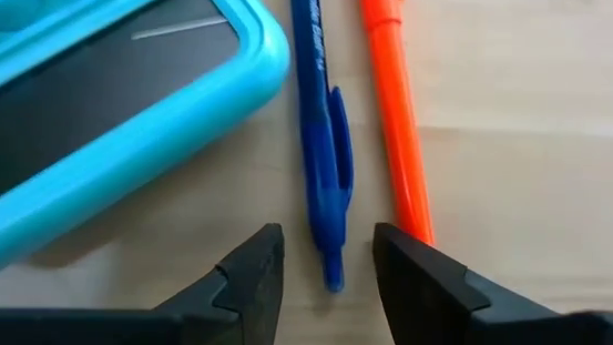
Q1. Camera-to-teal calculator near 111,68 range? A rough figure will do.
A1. 4in

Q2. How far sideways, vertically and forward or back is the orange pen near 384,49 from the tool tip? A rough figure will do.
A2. right 1in, up 2in and forward 1in

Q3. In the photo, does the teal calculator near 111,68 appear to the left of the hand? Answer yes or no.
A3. yes

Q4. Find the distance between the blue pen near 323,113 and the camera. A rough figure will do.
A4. 4in

